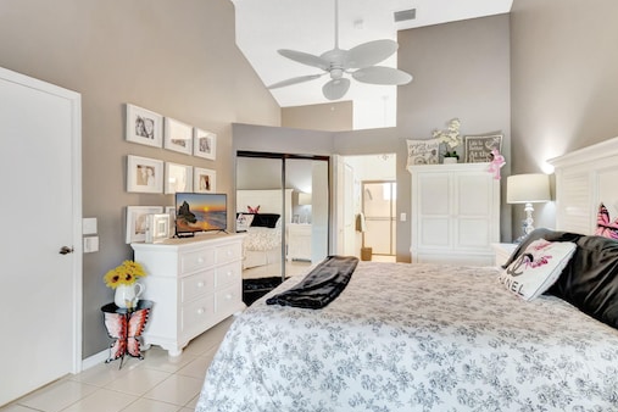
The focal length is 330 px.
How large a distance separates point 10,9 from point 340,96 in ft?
8.28

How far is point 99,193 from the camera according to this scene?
2603mm

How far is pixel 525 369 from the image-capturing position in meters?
1.25

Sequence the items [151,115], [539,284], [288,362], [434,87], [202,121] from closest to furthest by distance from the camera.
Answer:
[288,362]
[539,284]
[151,115]
[202,121]
[434,87]

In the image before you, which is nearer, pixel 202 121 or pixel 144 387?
pixel 144 387

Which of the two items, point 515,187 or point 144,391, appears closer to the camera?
point 144,391

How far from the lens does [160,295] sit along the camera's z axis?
2.72 meters

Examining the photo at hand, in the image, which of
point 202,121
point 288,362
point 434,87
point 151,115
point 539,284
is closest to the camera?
point 288,362

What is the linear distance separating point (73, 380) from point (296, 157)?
3.82 meters

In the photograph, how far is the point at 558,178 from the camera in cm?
293

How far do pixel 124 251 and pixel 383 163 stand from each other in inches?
254

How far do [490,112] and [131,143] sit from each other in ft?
14.4

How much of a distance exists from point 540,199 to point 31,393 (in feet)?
14.3

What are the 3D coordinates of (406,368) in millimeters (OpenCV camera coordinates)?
(388, 655, 1339)

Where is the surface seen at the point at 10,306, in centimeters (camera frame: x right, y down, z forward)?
(-191, 64, 199)

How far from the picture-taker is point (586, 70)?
8.61 ft

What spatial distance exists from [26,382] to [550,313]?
10.2 ft

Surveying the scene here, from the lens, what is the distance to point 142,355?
8.88ft

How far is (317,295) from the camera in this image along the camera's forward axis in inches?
69.6

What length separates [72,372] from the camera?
2.37m

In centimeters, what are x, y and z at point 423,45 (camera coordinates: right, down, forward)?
(159, -225, 477)

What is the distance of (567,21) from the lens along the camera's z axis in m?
2.93

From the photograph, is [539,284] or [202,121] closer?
[539,284]
